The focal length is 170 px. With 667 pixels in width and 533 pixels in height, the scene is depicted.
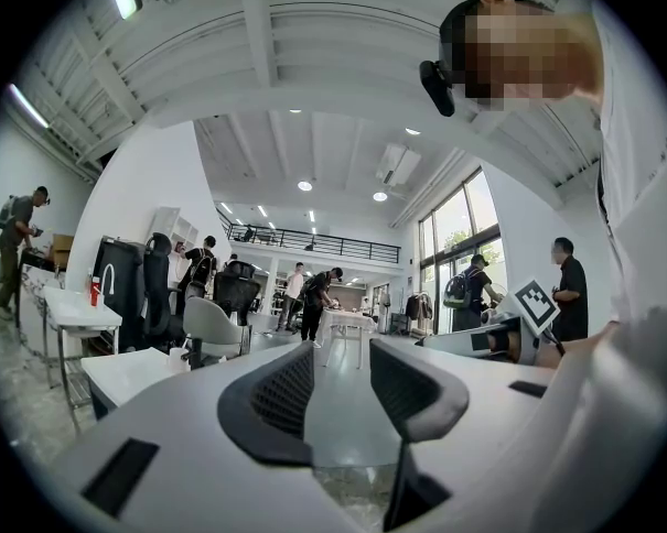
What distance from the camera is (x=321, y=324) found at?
2614 mm

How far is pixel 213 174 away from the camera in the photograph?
5900 millimetres

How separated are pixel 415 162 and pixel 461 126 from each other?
3819 mm

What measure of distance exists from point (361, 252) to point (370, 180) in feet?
9.286

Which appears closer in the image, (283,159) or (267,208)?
(283,159)

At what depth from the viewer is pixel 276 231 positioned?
666.7 centimetres

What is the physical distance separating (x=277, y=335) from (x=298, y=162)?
592.0 centimetres

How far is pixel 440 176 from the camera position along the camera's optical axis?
148.07 inches

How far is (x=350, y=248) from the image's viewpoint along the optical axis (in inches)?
254.32

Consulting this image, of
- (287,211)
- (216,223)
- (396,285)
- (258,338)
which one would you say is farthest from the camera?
(287,211)

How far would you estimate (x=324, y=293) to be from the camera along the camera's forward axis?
2958 mm

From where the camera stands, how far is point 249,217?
307.19 inches

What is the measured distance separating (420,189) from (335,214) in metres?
3.362

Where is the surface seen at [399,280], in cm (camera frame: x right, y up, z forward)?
(259.1, -55.1, 623.6)

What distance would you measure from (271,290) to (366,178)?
5.403m

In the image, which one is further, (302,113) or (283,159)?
(283,159)

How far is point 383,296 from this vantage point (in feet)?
19.532

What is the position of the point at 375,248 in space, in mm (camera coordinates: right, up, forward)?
(1666, 724, 6458)

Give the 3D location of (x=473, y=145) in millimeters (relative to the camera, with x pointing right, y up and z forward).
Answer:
(1253, 1078, 1004)

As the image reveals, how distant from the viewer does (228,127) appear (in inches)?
156.58

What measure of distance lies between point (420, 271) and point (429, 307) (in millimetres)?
1457

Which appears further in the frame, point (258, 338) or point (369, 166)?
point (369, 166)

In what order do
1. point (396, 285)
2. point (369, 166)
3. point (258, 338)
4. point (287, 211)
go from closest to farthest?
point (258, 338)
point (369, 166)
point (396, 285)
point (287, 211)
